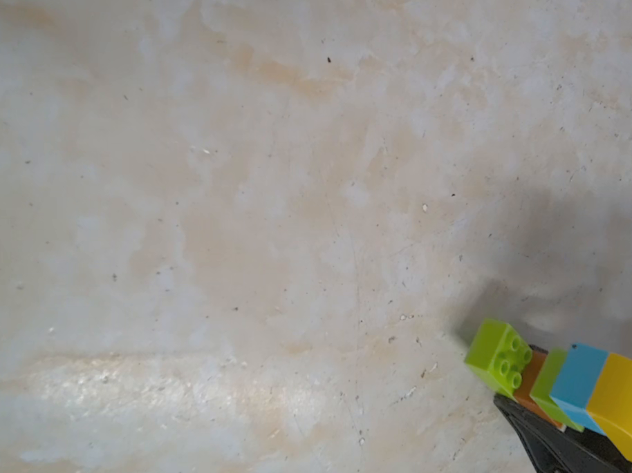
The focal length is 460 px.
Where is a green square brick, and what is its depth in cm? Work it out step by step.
Position in the image: (500, 353)
Opposite edges: (485, 382), (514, 330)
Size in the image = √((514 − 485)² + (382 − 330)²) = 60 px
Real size ≈ 3.6 cm
Distance from the camera = focal length × real size ÷ size in the image = 460 × 3.6 ÷ 60 = 27.6 cm
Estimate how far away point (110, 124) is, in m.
0.187
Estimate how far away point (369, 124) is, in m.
0.241
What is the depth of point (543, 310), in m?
0.343
